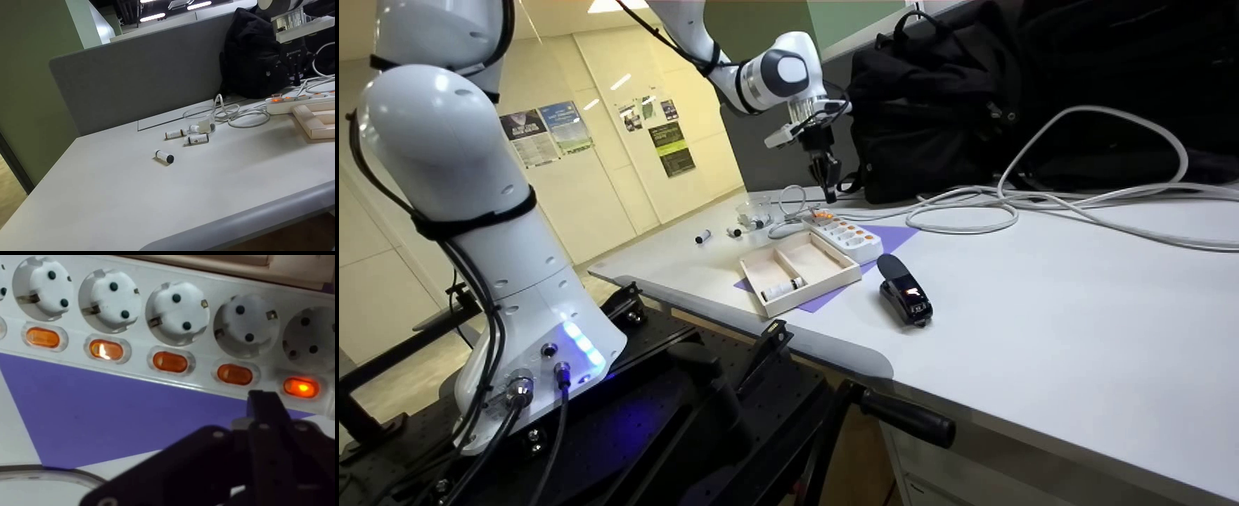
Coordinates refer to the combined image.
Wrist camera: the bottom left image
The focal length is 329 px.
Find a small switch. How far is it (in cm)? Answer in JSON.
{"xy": [300, 387], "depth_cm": 21.2}
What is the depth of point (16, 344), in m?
0.222
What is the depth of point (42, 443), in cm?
28.2
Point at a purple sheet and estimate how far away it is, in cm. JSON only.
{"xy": [105, 410], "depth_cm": 26.9}
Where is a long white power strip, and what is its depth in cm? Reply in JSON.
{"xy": [186, 271], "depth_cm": 19.9}
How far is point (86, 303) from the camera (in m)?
0.214
